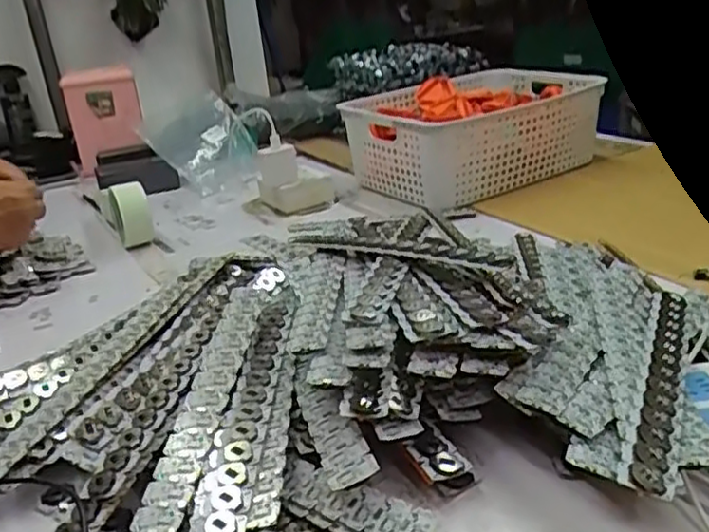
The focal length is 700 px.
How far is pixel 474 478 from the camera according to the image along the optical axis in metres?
0.454

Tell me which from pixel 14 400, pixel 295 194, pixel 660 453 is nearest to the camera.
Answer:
pixel 660 453

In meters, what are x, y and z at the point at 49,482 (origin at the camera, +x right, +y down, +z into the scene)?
(-0.203, 0.144, 0.465)

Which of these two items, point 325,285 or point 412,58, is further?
point 412,58

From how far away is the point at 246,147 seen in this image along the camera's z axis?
1174 millimetres

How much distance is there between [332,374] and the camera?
45.4cm

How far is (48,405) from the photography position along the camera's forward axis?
20.53 inches

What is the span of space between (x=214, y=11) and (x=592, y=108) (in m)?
0.760

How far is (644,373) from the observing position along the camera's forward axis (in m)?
0.462

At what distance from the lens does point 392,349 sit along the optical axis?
0.456 meters

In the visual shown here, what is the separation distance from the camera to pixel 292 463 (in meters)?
0.453

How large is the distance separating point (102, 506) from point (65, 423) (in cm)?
10.0

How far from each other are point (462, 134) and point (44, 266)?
561mm

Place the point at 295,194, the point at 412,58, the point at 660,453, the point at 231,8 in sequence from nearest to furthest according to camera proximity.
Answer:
the point at 660,453, the point at 295,194, the point at 412,58, the point at 231,8

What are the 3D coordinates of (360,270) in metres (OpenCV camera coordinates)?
(0.005, 0.004, 0.590)

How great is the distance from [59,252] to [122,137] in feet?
1.740

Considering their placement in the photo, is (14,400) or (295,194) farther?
(295,194)

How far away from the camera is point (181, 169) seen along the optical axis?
1139mm

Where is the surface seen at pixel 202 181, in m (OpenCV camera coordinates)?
(-0.252, -0.140, 1.158)

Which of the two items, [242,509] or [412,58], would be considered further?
[412,58]

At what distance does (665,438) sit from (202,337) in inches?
13.02

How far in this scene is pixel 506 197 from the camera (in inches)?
38.85

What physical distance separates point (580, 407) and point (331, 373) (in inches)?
6.25
